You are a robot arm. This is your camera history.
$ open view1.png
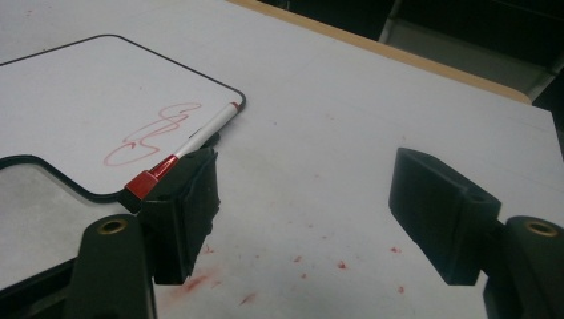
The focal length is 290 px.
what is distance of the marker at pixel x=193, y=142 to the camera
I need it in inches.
8.6 inches from the camera.

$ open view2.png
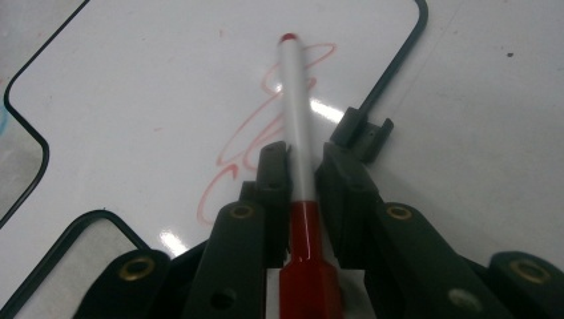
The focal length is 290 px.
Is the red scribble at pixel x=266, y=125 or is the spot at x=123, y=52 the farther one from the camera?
The spot at x=123, y=52 lies farther out.

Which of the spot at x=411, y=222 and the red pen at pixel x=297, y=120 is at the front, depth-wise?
The spot at x=411, y=222, by the look of it.

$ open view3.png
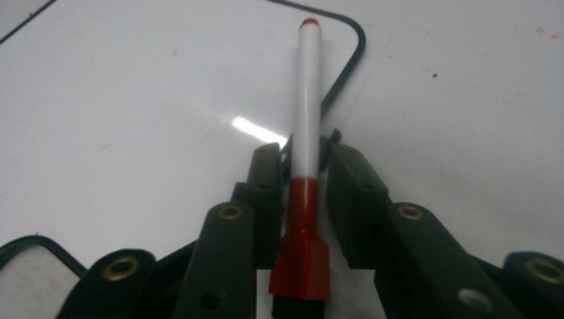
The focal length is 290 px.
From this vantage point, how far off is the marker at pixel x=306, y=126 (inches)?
Close to 4.0 inches.

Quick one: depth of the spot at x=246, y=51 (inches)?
5.9 inches from the camera.

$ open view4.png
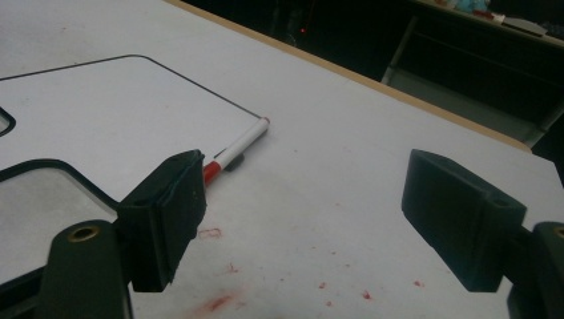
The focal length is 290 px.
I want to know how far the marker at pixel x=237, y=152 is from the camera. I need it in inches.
9.3 inches.

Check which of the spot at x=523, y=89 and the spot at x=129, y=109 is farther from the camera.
The spot at x=523, y=89 is more distant.

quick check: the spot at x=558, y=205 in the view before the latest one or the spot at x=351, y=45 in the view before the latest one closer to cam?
The spot at x=558, y=205 in the view before the latest one is nearer the lens.

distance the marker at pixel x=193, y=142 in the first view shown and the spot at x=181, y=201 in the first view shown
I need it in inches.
Roughly 6.1 inches in a straight line.

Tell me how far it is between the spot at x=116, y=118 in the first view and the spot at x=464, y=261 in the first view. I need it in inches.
~9.9 inches

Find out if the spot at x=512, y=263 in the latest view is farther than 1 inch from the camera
yes

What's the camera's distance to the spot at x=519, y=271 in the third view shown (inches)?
Depth: 2.1 inches.

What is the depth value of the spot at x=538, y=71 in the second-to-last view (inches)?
It's 4.9 inches away.

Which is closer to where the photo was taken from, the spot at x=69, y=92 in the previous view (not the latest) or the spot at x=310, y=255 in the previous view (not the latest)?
The spot at x=310, y=255 in the previous view (not the latest), by the look of it.

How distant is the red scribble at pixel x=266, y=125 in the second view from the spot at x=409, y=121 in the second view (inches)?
Approximately 2.3 inches.

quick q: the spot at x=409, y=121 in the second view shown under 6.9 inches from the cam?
yes

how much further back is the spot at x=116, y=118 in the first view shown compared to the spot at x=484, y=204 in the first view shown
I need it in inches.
By about 6.6 inches.

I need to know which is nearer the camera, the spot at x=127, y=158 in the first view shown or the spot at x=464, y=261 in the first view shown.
the spot at x=464, y=261 in the first view shown

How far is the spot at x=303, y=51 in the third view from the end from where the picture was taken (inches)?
Its depth is about 5.3 inches.

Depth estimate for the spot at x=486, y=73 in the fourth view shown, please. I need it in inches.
I'd estimate 52.9 inches.

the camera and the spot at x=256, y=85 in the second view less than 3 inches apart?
no

